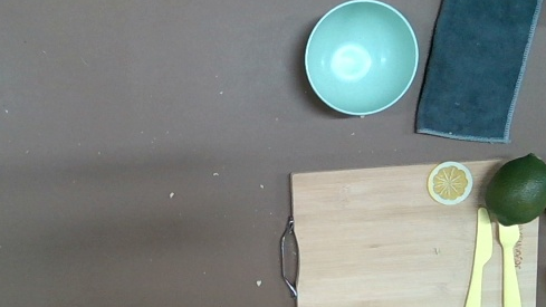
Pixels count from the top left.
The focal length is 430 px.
Question: In a horizontally flipped, selfie-style version of this photo, is the cutting board at (385, 253) on the left or right?
Answer: Left

Question: If the right half of the photo were blacked out, could you still see the round blue bowl at (363, 50)?
Answer: No

Question: To turn away from the round blue bowl at (363, 50), should the wrist camera pan right or left?
Answer: Left

